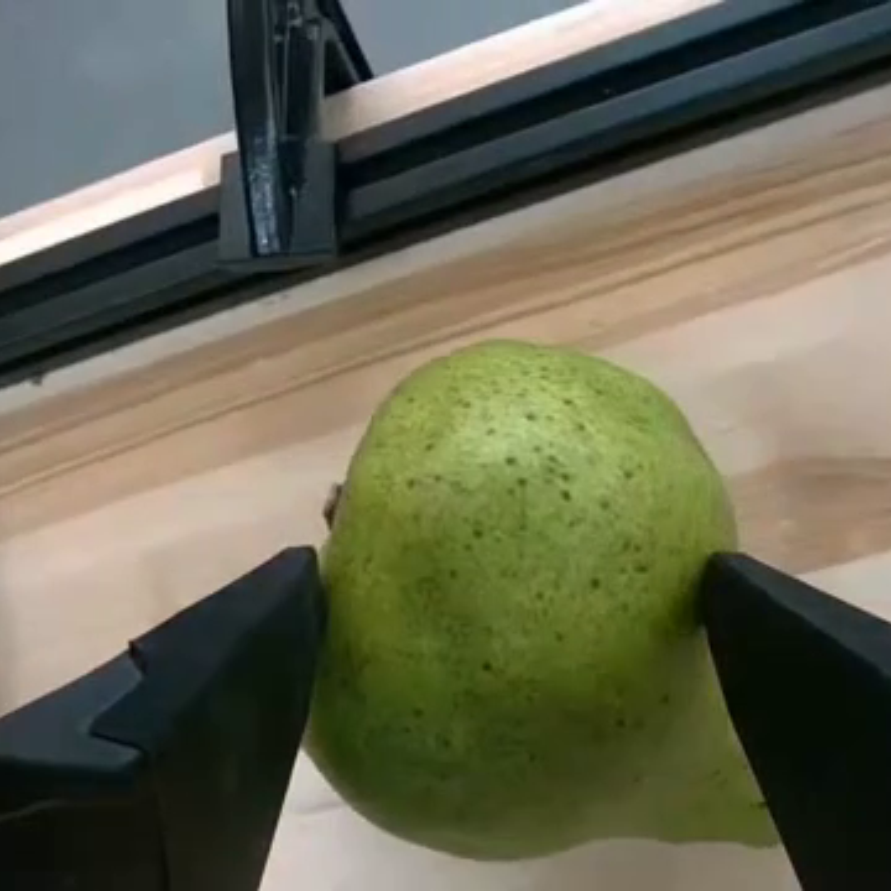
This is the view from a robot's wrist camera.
* **distance from fingertips to the speckled green pear near (520, 595) (meters):** 0.013
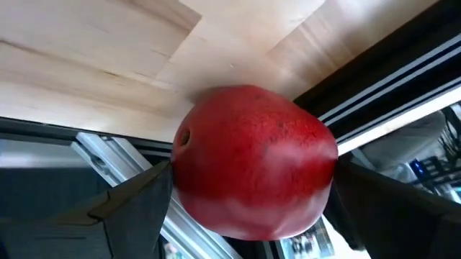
* **distance from fingertips to the red fruit (meters):** 0.017
